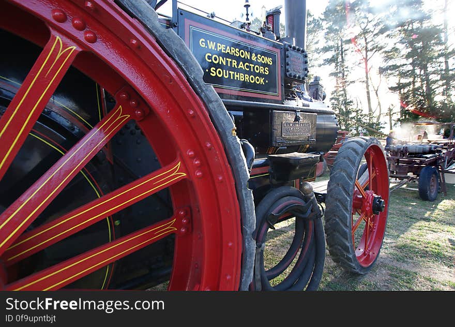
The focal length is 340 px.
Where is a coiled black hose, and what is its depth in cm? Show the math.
Location: (299, 244)
Edges: (288, 187), (292, 290)
Size in the image = √((292 − 288)² + (290 − 187)²) = 103 px
Physical size ≈ 63.4 cm
Distance from the camera = focal length × physical size / size in the image = 340 × 63.4 / 103 = 209.3 cm
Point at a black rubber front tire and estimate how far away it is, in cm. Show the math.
Location: (345, 203)
Edges: (342, 266), (350, 139)
Size in the image = √((350 − 342)² + (266 − 139)²) = 127 px
Physical size ≈ 89.6 cm
Distance from the camera = focal length × physical size / size in the image = 340 × 89.6 / 127 = 239.9 cm
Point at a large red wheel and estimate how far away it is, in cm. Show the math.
Location: (358, 205)
Edges: (352, 271), (362, 137)
Size in the image = √((362 − 352)² + (271 − 137)²) = 134 px
Physical size ≈ 104.1 cm
Distance from the camera = focal length × physical size / size in the image = 340 × 104.1 / 134 = 264.1 cm
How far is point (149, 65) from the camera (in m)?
1.143
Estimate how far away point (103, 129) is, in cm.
130.6
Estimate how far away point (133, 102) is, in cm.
132.6
